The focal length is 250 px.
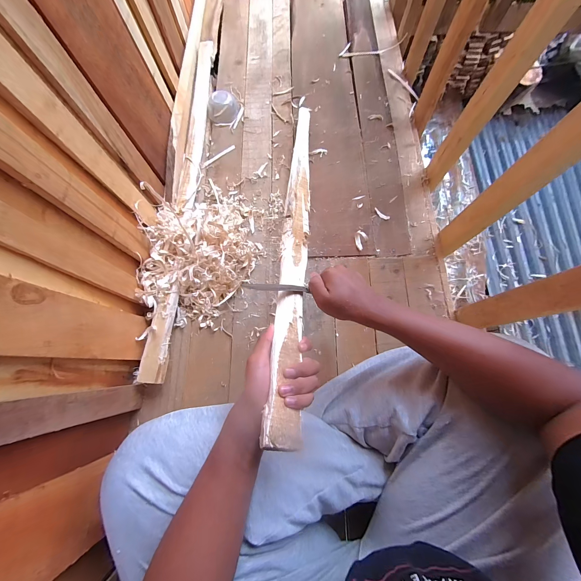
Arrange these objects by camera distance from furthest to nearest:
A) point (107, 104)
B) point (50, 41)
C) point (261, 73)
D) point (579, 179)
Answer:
point (579, 179)
point (261, 73)
point (107, 104)
point (50, 41)

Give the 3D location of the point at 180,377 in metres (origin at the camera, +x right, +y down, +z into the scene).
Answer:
(-0.238, 0.188, 0.541)

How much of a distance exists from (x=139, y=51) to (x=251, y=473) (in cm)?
87.0

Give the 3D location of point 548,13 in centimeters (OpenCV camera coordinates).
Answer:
(37.1, -40.0, 36.2)

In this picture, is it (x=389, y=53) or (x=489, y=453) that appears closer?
(x=489, y=453)

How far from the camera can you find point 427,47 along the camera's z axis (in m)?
0.722

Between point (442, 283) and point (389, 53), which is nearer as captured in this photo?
point (442, 283)

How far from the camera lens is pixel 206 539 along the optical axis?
262mm

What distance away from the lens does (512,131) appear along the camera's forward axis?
123.1cm

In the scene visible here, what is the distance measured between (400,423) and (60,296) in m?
0.519

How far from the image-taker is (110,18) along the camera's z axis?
0.485 meters

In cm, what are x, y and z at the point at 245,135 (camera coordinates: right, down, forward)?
(-13.2, -44.9, 73.0)

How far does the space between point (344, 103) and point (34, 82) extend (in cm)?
71.1

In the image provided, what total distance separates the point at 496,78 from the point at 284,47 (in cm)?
69.6

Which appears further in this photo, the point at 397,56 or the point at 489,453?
the point at 397,56

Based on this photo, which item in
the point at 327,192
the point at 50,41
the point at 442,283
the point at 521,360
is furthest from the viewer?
the point at 327,192

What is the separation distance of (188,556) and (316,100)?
998 mm

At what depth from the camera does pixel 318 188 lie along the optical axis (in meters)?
0.659

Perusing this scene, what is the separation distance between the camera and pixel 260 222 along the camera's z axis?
0.646 metres

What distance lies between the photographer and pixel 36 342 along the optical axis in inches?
12.49

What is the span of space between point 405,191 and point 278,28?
2.497 ft

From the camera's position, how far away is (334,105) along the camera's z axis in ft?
2.463

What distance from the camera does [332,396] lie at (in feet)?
1.545
